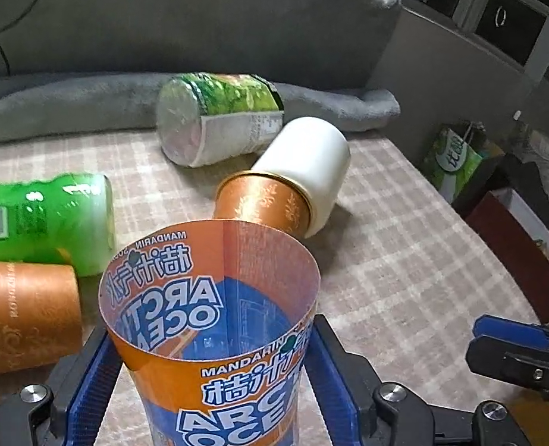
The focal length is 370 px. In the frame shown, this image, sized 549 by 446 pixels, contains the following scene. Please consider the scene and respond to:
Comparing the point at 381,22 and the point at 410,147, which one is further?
the point at 410,147

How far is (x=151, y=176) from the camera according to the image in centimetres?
30.2

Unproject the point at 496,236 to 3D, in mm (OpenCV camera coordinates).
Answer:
(479, 28, 679)

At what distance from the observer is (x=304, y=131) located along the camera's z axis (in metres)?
0.299

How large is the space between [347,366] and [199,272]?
0.216ft

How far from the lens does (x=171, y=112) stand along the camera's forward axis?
29.6 cm

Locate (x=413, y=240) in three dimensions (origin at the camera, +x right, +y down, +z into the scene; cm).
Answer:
(14.4, 1.7, 35.9)

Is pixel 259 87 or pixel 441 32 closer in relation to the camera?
pixel 259 87

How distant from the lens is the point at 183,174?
0.317m

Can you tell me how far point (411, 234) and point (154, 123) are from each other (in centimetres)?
28.6

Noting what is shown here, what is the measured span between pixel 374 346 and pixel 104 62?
0.353 metres

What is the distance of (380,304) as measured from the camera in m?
0.281

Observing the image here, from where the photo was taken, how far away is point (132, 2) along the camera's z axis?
28.2cm

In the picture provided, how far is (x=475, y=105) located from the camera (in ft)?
2.342

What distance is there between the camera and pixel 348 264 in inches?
11.90

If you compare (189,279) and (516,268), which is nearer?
(189,279)

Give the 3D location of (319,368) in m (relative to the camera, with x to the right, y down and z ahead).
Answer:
(0.014, 0.041, 0.098)

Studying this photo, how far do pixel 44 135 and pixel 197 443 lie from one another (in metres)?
0.317

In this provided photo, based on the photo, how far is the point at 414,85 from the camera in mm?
576

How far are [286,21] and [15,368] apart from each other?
16.45 inches

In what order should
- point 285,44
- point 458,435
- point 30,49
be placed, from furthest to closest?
point 285,44
point 30,49
point 458,435

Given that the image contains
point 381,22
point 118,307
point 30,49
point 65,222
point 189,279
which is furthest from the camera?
point 381,22
